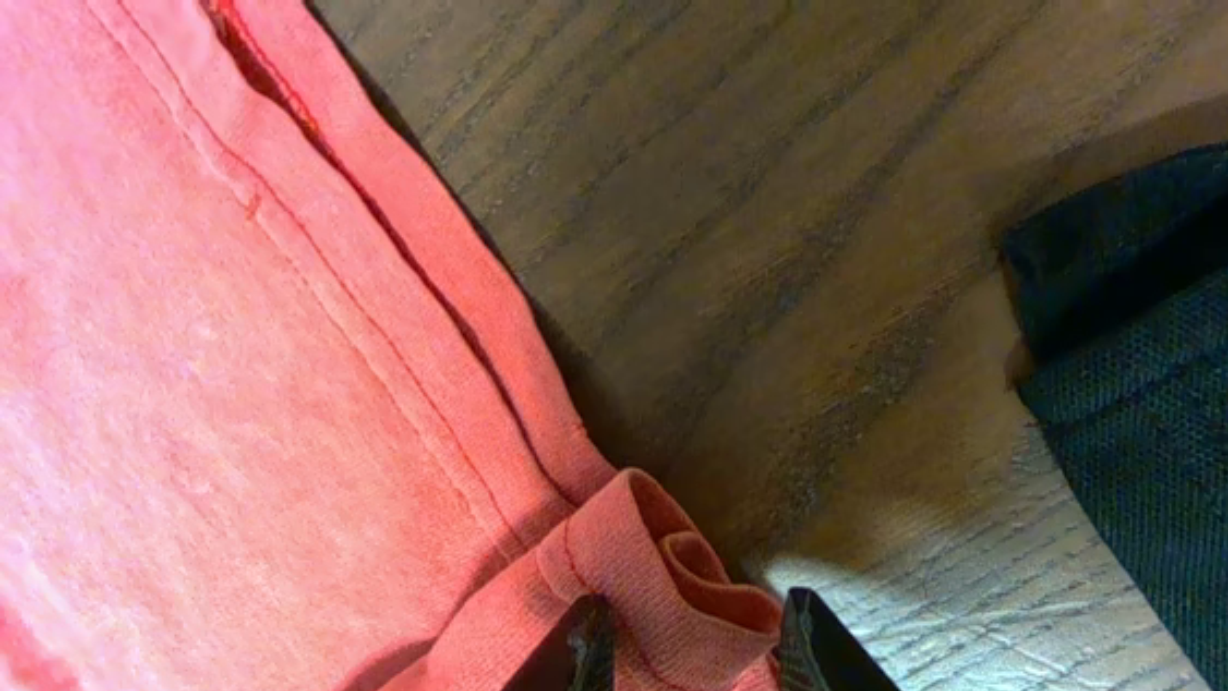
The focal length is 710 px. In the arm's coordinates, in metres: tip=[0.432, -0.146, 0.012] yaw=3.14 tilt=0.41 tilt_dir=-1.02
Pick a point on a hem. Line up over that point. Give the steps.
Hem: pixel (653, 570)
Where the gripper would land: (700, 630)
Error right in the picture ≈ -0.007 m
Error up in the picture ≈ 0.009 m
Picture right, in the arm's axes = (cos(yaw), sin(yaw)) = (cos(3.14), sin(3.14)) = (-1.000, 0.002)
Picture up, in the arm's axes = (-sin(yaw), cos(yaw)) = (-0.002, -1.000)
Move = error right * picture right + error up * picture up = -0.007 * (-1.000, 0.002) + 0.009 * (-0.002, -1.000) = (0.007, -0.009) m
New position = tip + move = (0.432, -0.146) + (0.007, -0.009) = (0.439, -0.155) m
Distance to move = sqrt(0.007^2 + (-0.009)^2) = 0.011 m
Lined up before the move (within 0.02 m)? 0.011 < 0.02, so yes
